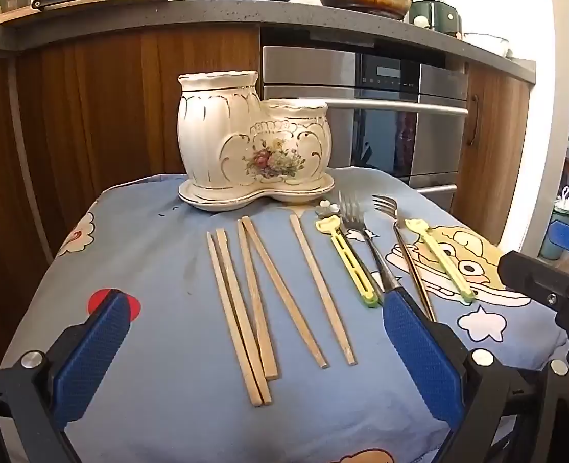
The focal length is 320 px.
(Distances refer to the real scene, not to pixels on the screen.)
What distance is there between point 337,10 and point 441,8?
2.806 ft

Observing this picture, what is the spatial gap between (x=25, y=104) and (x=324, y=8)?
1.906 ft

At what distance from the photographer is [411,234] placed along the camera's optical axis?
0.31m

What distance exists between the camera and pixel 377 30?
0.53 m

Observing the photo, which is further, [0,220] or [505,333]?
[0,220]

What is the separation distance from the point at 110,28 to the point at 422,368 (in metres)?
0.56

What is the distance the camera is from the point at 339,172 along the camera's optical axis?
467mm

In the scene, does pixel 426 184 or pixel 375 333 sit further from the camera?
pixel 426 184

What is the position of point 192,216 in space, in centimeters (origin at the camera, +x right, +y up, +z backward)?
(-9.9, 1.6, -32.8)

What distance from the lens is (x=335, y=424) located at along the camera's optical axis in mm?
134

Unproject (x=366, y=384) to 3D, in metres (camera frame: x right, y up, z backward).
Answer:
(0.047, -0.084, -0.155)

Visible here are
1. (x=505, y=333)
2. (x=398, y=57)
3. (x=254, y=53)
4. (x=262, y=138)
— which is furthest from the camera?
(x=398, y=57)

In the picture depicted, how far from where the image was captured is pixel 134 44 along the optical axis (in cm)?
41.9

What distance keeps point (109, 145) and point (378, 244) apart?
0.47 meters

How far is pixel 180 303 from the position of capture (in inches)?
8.19

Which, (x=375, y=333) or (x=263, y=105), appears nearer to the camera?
(x=375, y=333)

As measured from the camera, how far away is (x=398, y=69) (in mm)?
613

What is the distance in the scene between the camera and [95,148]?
1.563 feet

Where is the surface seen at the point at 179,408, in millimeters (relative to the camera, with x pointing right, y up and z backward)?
(-51, -92, -136)

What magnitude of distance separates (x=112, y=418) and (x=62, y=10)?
533mm

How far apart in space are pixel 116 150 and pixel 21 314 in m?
0.34

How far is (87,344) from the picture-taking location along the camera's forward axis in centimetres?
7.4

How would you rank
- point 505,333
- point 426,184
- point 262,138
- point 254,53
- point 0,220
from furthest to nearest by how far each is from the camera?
point 426,184 > point 254,53 > point 0,220 > point 262,138 > point 505,333
